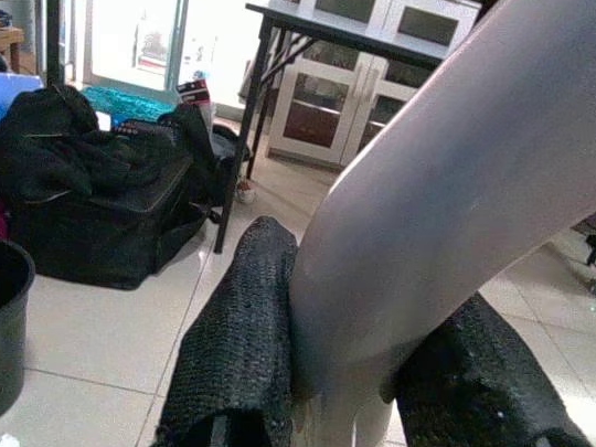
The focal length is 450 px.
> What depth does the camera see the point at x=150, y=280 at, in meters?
approximately 1.148 meters
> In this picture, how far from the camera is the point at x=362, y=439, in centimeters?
approximately 8.5 centimeters
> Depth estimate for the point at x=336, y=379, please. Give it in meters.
approximately 0.068 meters
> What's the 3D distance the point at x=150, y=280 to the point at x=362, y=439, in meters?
approximately 1.137 meters
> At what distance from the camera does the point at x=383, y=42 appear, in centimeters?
approximately 102.6 centimeters
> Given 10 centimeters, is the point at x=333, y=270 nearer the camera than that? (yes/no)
yes
